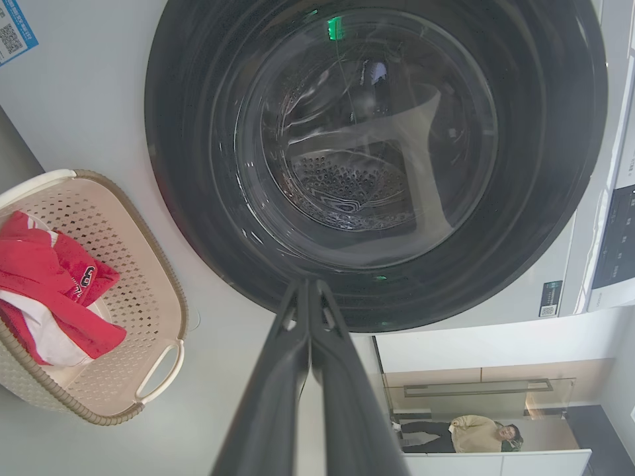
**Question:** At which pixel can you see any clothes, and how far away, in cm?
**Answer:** (32, 271), 29.7 cm

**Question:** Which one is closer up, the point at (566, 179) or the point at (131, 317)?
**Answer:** The point at (566, 179)

